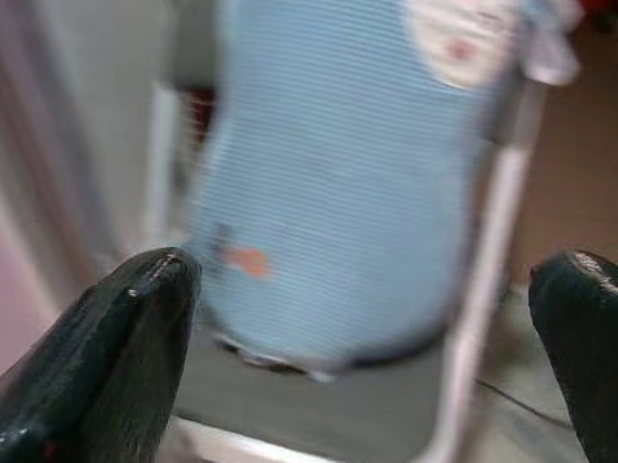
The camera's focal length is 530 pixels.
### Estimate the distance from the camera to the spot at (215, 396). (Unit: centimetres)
54.1

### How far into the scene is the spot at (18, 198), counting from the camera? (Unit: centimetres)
31.1

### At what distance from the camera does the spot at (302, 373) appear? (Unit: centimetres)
56.0

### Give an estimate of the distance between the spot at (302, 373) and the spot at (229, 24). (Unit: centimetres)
37.3

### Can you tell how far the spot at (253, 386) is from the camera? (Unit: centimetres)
54.9

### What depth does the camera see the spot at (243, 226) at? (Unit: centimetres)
55.2

